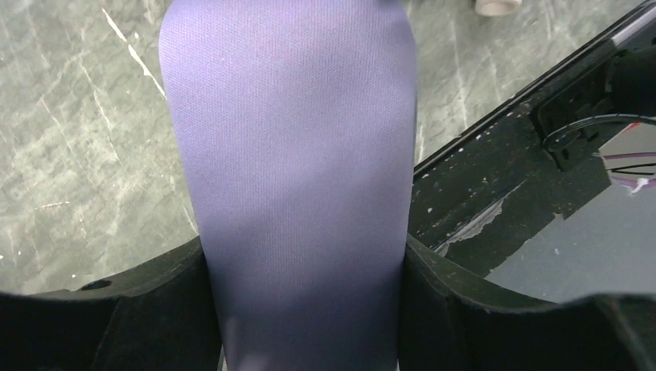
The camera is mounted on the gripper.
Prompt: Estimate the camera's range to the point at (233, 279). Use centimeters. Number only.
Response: 10.0

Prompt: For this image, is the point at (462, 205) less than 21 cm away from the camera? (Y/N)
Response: N.

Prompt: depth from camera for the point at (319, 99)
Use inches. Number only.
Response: 3.2

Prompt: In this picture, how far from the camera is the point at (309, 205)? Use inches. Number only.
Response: 3.5

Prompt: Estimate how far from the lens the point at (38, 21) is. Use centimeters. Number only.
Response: 21.4

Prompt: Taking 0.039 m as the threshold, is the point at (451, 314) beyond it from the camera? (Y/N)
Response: Y.

